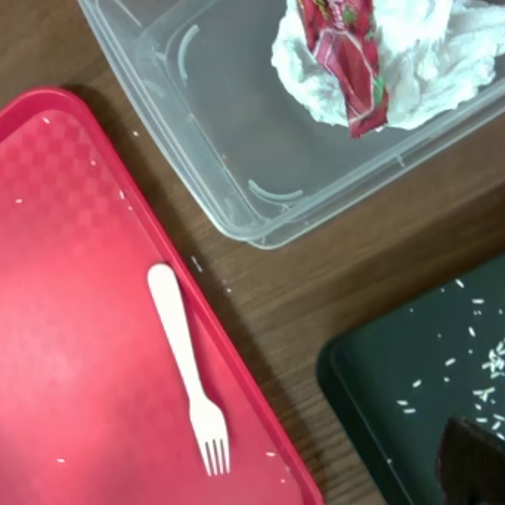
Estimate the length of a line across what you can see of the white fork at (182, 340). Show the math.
Actual size ≈ 16.4 cm
Endpoints: (159, 265), (223, 472)
Size in pixels = sqrt((223 - 159)^2 + (472 - 265)^2) = 217 px
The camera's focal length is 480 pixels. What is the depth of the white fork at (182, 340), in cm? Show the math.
Distance = focal length * actual size / size in pixels = 480 * 16.4 / 217 = 36.3 cm
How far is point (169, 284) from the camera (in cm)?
35.9
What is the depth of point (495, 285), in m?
0.315
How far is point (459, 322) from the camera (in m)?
0.321
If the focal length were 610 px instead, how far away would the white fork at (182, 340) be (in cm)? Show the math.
Distance = focal length * actual size / size in pixels = 610 * 16.4 / 217 = 46.1 cm
